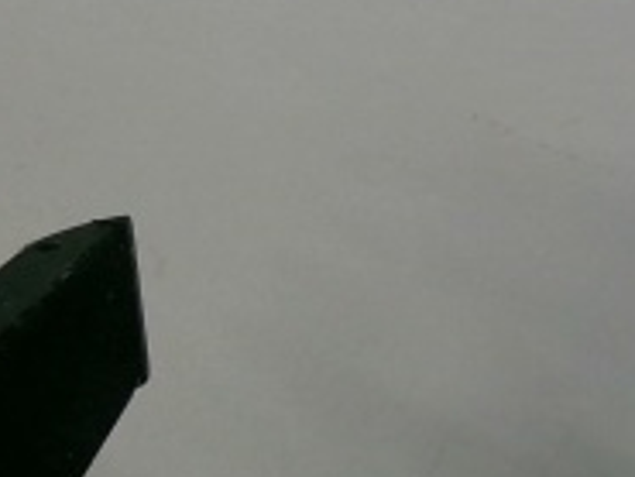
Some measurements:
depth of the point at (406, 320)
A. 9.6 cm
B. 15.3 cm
B
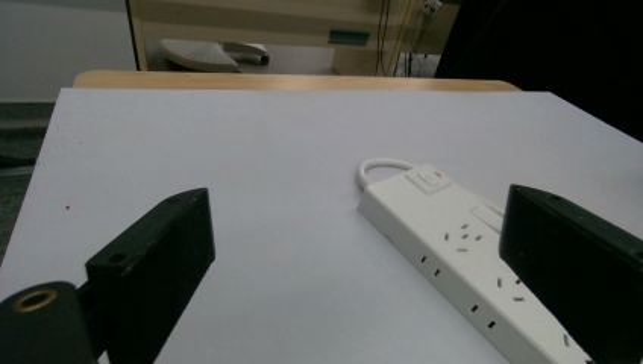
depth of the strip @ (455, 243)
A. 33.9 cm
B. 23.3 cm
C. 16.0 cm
B
